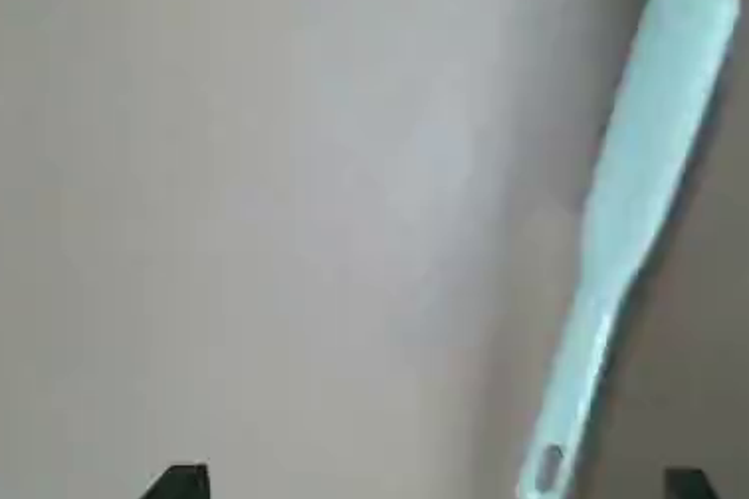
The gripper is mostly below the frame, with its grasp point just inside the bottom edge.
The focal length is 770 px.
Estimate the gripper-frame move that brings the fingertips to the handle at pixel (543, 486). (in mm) 36 mm to the right, then 113 mm down, then 233 mm forward
